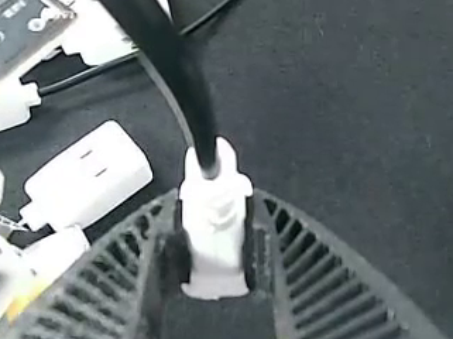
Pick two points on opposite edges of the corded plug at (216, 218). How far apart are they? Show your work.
True size: about 1.2 cm
Opposite edges: (182, 218), (246, 218)
Apparent size = 246 - 182 = 64 px
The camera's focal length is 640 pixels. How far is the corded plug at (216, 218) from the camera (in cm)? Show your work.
Depth = focal length * true size / apparent size = 640 * 1.2 / 64 = 12.0 cm
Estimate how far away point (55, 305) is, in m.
0.096
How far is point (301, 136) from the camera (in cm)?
29.9
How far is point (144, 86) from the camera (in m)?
0.320
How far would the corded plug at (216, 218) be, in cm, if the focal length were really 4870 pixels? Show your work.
Depth = focal length * true size / apparent size = 4870 * 1.2 / 64 = 91.3 cm
